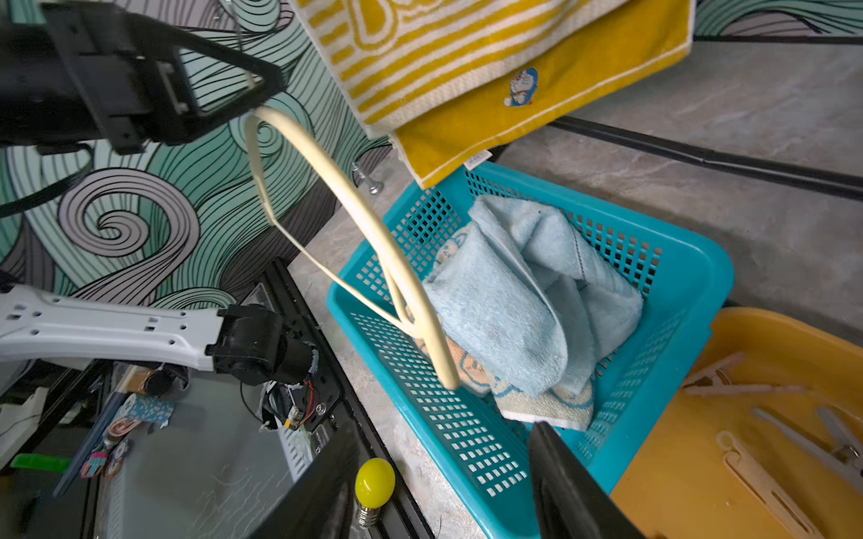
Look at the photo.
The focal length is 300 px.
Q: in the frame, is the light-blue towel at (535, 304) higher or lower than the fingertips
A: higher
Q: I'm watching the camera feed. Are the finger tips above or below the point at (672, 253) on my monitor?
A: below
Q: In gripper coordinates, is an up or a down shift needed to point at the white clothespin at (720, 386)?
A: down
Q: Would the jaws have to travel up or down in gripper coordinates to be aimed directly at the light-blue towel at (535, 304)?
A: down
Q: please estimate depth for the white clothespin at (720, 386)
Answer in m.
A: 0.262
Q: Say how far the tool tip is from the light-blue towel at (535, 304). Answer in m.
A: 0.209
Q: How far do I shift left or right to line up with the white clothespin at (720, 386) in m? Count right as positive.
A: 0.242
